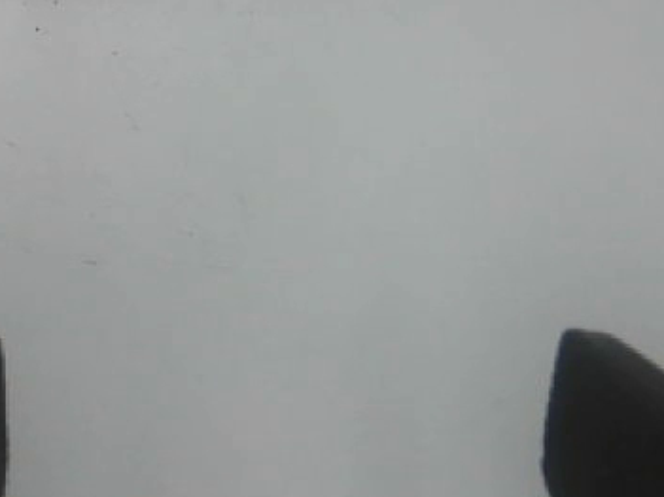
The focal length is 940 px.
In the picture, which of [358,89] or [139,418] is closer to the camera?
[139,418]

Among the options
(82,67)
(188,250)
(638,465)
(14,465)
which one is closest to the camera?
(638,465)

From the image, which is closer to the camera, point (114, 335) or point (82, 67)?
point (114, 335)

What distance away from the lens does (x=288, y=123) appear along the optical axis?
1.507 ft

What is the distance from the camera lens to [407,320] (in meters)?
0.400

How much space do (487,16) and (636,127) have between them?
103 mm

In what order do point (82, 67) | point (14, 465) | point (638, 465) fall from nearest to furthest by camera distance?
point (638, 465) → point (14, 465) → point (82, 67)

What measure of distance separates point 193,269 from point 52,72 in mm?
143

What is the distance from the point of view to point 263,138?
0.452 meters

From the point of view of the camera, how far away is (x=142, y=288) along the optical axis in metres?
0.399

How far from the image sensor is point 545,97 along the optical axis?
48.4 cm

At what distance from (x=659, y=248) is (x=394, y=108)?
138 millimetres

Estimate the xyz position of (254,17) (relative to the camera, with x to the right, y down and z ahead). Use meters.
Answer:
(-0.042, -0.126, 0.503)

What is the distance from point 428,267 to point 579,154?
0.105 meters

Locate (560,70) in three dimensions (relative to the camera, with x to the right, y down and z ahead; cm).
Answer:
(12.0, -9.3, 49.6)

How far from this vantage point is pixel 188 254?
41.1 centimetres

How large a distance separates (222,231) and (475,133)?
13.7 cm

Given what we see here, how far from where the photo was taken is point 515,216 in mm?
437

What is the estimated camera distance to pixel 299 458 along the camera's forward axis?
0.362 meters

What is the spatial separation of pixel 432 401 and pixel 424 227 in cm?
8.4

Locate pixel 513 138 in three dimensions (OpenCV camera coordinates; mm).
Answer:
(89, -54, 465)

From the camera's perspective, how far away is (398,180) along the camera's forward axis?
44.4 centimetres
